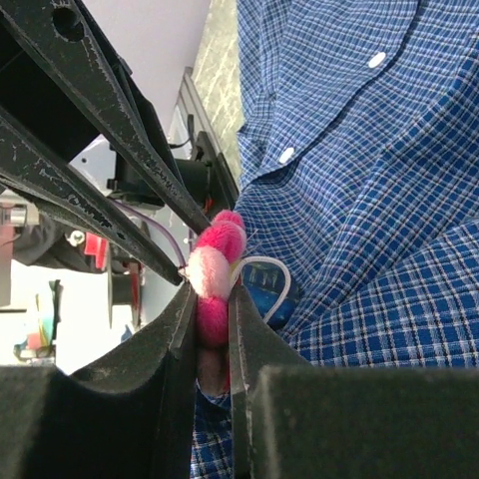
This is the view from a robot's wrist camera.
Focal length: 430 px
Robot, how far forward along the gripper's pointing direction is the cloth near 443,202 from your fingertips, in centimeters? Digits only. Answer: 6.9
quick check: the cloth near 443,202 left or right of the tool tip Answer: right
